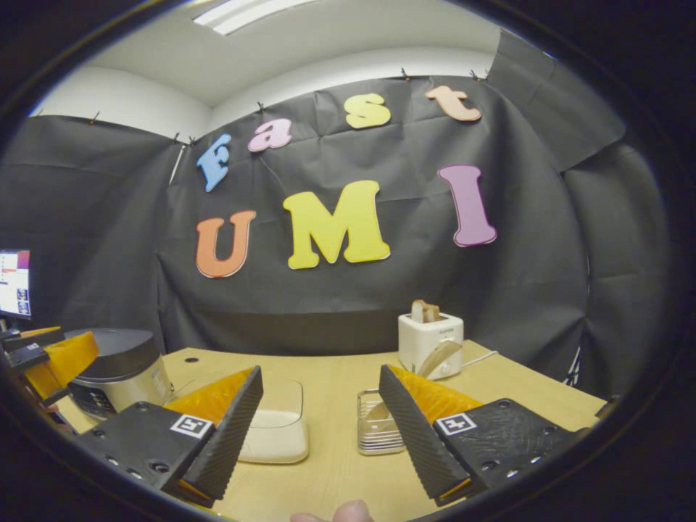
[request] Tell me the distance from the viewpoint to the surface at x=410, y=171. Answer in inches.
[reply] 30.4 in
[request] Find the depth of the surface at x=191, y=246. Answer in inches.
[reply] 38.4 in
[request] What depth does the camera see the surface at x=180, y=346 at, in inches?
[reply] 35.7 in
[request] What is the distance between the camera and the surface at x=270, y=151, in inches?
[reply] 37.4 in
